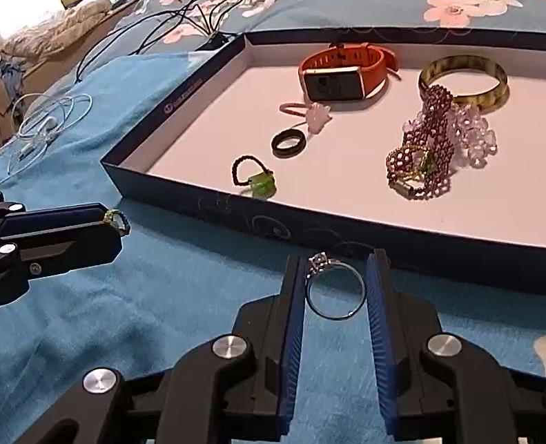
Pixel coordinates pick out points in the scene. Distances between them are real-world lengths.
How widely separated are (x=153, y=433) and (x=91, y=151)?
32.7 centimetres

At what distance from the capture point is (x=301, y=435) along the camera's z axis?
14.9 centimetres

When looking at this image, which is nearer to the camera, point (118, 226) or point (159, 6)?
point (118, 226)

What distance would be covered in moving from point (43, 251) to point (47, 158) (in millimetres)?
259

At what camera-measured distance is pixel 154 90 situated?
40.2cm

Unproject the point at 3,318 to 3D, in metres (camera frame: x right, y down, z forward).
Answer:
(-0.187, 0.072, 0.245)

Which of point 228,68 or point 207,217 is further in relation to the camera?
point 228,68

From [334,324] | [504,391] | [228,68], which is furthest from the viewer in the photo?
[228,68]

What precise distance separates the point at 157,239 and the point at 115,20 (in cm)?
232.7

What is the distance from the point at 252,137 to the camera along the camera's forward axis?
0.291 meters

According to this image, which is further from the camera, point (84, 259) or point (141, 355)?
point (141, 355)

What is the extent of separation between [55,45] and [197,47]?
1.587 m

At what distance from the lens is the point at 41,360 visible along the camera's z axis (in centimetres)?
21.2

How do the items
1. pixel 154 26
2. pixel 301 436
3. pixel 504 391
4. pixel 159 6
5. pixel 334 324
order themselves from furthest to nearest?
1. pixel 159 6
2. pixel 154 26
3. pixel 334 324
4. pixel 301 436
5. pixel 504 391

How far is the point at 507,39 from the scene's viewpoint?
23.9cm

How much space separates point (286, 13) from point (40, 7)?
7.461 feet

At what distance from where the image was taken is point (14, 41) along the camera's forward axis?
1.803 meters

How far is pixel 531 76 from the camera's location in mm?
240

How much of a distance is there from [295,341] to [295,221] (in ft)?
0.347

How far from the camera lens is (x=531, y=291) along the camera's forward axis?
0.491 ft

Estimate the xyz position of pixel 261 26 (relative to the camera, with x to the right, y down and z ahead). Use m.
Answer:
(-0.023, -0.297, 0.603)

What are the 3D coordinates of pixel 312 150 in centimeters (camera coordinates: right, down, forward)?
(2.4, -4.5, 26.1)

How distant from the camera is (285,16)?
570 millimetres
